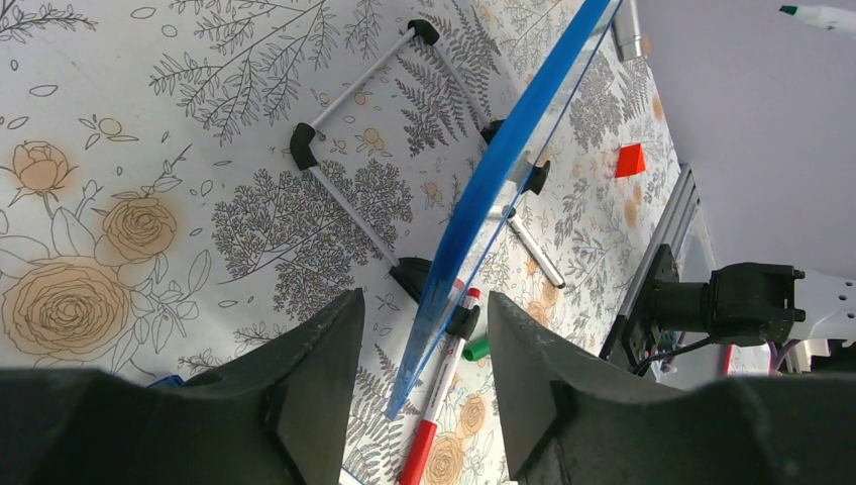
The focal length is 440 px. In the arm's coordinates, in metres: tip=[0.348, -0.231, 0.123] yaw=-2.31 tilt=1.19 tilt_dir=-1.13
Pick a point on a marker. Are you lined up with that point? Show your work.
Marker: at (444, 379)
Spot straight below the gripper: (281, 306)
Offset right in the picture ≈ 0.115 m
Offset up in the picture ≈ -0.047 m
Picture right, in the arm's axes = (cos(yaw), sin(yaw)) = (cos(-2.31), sin(-2.31)) = (-0.674, -0.739)
Picture up, in the arm's axes = (-sin(yaw), cos(yaw)) = (0.739, -0.674)
Move = offset right × picture right + offset up × picture up = 0.115 × (-0.674, -0.739) + (-0.047) × (0.739, -0.674) = (-0.112, -0.053) m
Target = tip + move = (0.348, -0.231) + (-0.112, -0.053) = (0.236, -0.284) m
Length of the move = √((-0.112)² + (-0.053)²) = 0.124 m
Lined up (within 0.02 m)? 0.124 ≥ 0.02, so no
